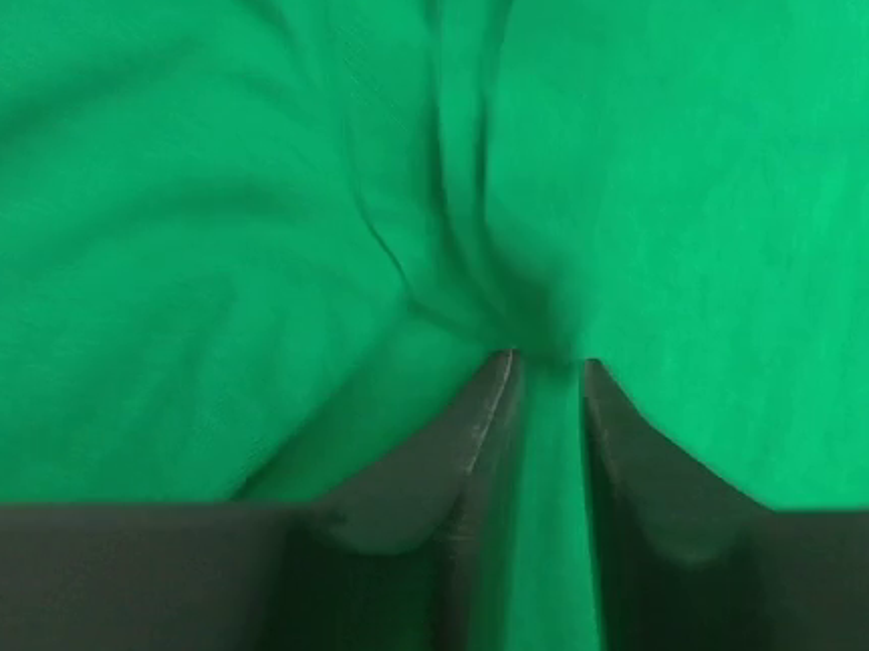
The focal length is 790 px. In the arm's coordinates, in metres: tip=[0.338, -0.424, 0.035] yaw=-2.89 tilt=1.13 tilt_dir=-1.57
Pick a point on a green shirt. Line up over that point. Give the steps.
Green shirt: pixel (337, 91)
Going straight down, the gripper lands at: (522, 373)
Offset right in the image ≈ -0.039 m
Offset up in the image ≈ 0.052 m
Image right, in the arm's axes = (cos(yaw), sin(yaw)) = (cos(-2.89), sin(-2.89)) = (-0.969, -0.249)
Image up, in the arm's axes = (-sin(yaw), cos(yaw)) = (0.249, -0.969)
Move = offset right × image right + offset up × image up = -0.039 × (-0.969, -0.249) + 0.052 × (0.249, -0.969) = (0.051, -0.041) m
Goal = tip + move = (0.338, -0.424) + (0.051, -0.041) = (0.389, -0.465) m
Distance to move = √(0.051² + (-0.041)²) = 0.065 m
Lined up already (within 0.02 m)? 0.065 ≥ 0.02, so no
